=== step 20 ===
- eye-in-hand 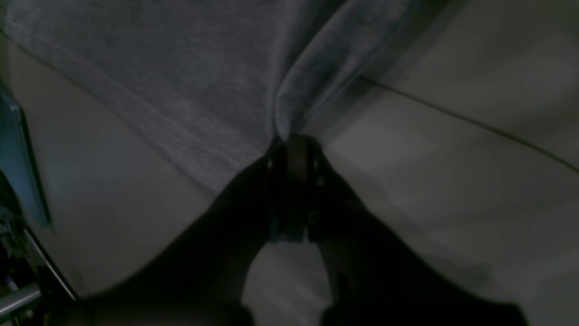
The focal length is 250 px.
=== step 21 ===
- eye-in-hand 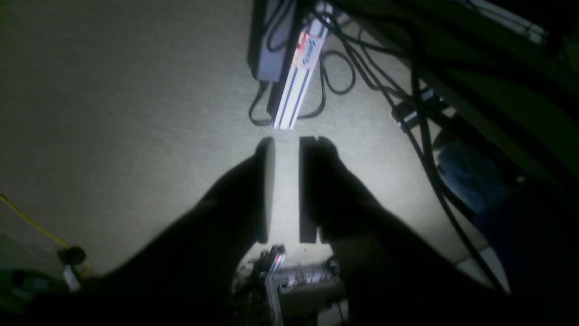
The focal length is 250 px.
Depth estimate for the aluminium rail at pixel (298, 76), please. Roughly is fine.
The picture puts the aluminium rail at pixel (298, 76) at a depth of 575 millimeters.
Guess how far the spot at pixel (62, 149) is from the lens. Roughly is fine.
The camera sees the spot at pixel (62, 149) at a depth of 642 millimeters.
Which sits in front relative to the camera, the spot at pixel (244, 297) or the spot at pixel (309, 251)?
When the spot at pixel (244, 297) and the spot at pixel (309, 251) are compared by distance to the camera, the closer is the spot at pixel (309, 251).
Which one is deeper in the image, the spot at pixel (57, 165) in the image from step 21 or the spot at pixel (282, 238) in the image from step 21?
Of the two, the spot at pixel (282, 238) in the image from step 21 and the spot at pixel (57, 165) in the image from step 21, the farther is the spot at pixel (282, 238) in the image from step 21.
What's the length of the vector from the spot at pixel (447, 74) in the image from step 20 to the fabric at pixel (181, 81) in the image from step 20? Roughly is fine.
The estimated distance from the fabric at pixel (181, 81) in the image from step 20 to the spot at pixel (447, 74) in the image from step 20 is 133 millimeters.
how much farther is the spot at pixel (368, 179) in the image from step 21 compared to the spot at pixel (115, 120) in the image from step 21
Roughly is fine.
Relative to the spot at pixel (115, 120) in the image from step 21, the spot at pixel (368, 179) in the image from step 21 is further back by 361 millimeters.
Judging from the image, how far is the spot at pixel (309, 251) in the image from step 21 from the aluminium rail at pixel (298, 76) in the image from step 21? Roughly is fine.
The Euclidean distance from the spot at pixel (309, 251) in the image from step 21 to the aluminium rail at pixel (298, 76) in the image from step 21 measures 1077 millimeters.
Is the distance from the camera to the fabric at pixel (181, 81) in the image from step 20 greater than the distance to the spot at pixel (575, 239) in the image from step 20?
Yes.
